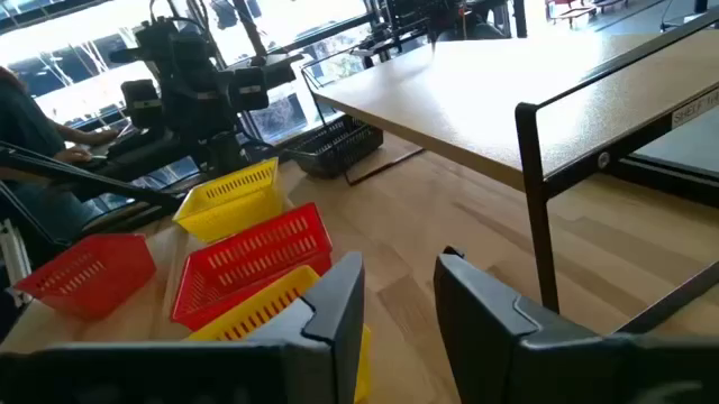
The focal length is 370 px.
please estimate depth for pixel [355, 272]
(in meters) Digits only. 0.087
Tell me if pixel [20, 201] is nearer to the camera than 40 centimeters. No
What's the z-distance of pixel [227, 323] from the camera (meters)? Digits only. 0.287
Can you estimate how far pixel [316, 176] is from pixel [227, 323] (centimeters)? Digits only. 36.8
